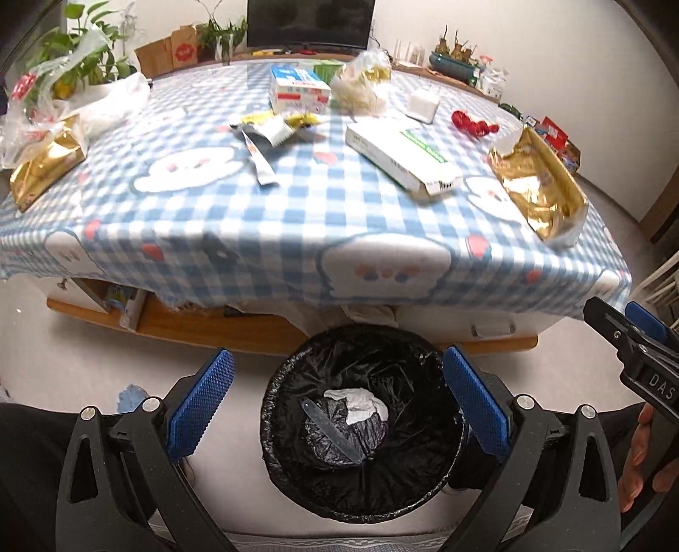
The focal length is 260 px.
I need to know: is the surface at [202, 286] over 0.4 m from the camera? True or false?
false
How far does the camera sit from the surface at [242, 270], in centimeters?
That's 20.0 cm.
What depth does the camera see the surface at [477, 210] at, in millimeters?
Approximately 216 mm.
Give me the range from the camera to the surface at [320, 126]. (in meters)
Approximately 0.267 m.
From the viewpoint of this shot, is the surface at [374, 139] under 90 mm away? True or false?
false
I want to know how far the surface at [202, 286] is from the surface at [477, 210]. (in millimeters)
Around 264 mm.
